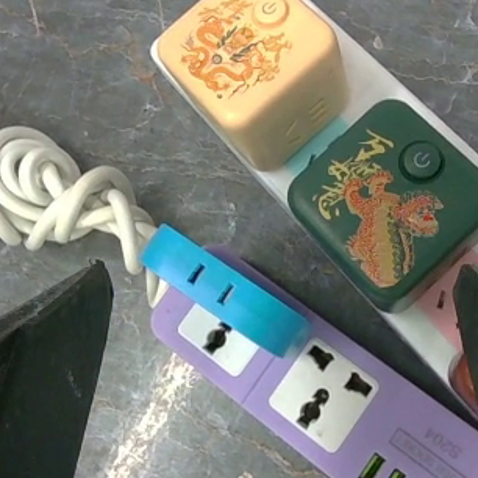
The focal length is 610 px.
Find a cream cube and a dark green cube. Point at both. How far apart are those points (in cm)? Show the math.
Cream cube: pixel (250, 60), depth ≈ 23.2 cm
Dark green cube: pixel (388, 205), depth ≈ 20.7 cm
Difference across the image ≈ 7.3 cm
Depth difference = 23.2 − 20.7 = 2.5 cm
Total distance = √(difference across the image² + depth difference²) = √(7.3² + 2.5²) = 7.7 cm
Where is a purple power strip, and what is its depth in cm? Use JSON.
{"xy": [341, 424], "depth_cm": 24.2}
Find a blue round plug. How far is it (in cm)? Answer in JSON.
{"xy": [224, 288], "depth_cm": 20.5}
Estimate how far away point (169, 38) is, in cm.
24.2
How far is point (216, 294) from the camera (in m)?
0.20
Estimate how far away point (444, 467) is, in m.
0.23
